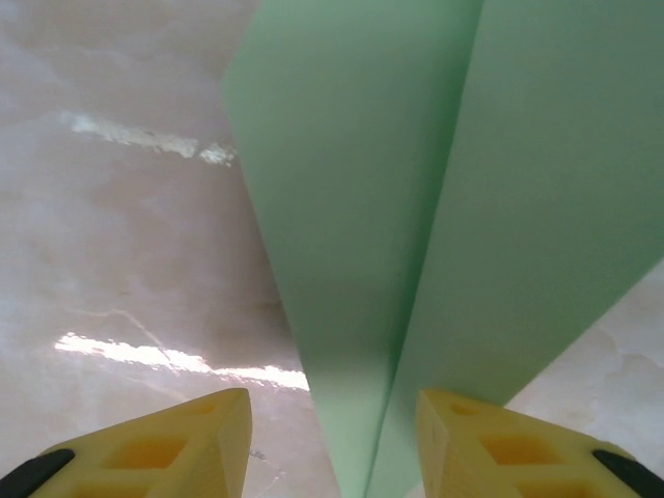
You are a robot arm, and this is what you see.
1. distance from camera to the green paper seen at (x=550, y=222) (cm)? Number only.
8.4
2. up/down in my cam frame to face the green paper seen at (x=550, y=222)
up
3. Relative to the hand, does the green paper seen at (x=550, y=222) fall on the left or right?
right
